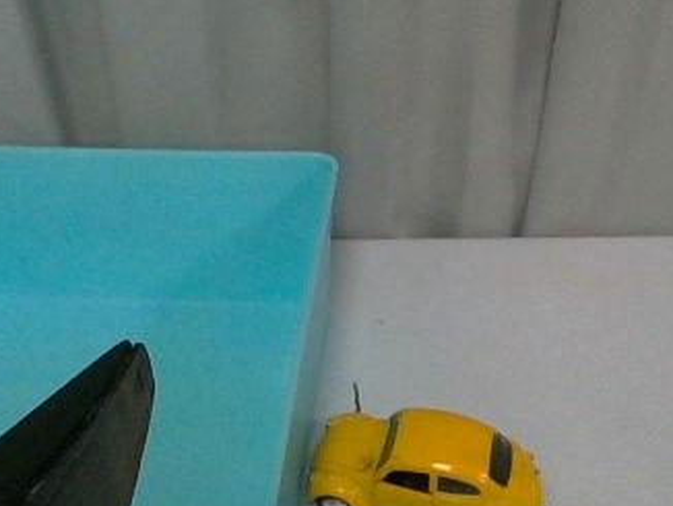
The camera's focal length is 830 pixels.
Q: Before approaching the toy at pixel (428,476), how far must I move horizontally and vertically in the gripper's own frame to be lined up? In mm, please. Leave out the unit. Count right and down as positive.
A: (5, 219)
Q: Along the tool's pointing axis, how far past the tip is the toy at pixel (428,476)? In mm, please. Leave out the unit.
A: 164
